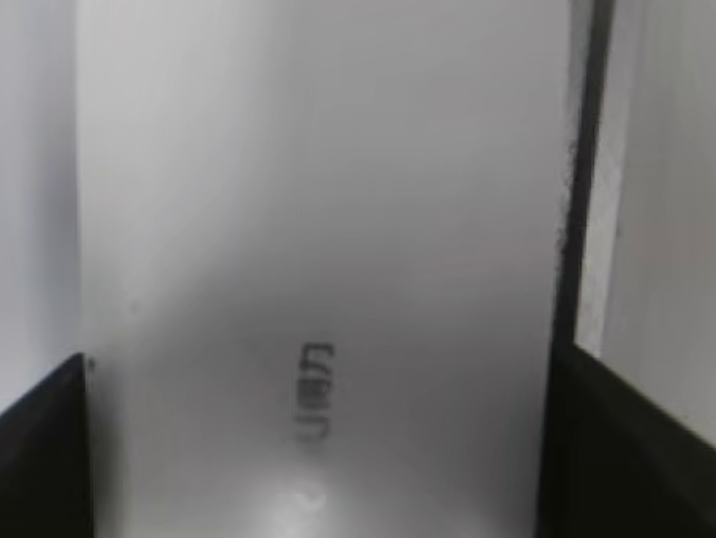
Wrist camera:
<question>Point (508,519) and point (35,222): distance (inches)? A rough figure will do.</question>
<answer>approx. 4 in</answer>
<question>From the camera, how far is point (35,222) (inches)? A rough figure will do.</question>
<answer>approx. 5 in</answer>
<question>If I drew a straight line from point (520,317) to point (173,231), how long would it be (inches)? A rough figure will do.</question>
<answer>approx. 2 in</answer>
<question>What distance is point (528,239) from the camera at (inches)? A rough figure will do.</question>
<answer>approx. 4 in</answer>
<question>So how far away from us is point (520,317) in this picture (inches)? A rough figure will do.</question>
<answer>approx. 4 in</answer>
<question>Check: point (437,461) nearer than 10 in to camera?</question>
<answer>yes</answer>
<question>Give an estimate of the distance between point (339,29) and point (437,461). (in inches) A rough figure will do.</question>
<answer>approx. 2 in</answer>
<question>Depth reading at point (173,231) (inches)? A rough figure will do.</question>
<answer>approx. 4 in</answer>
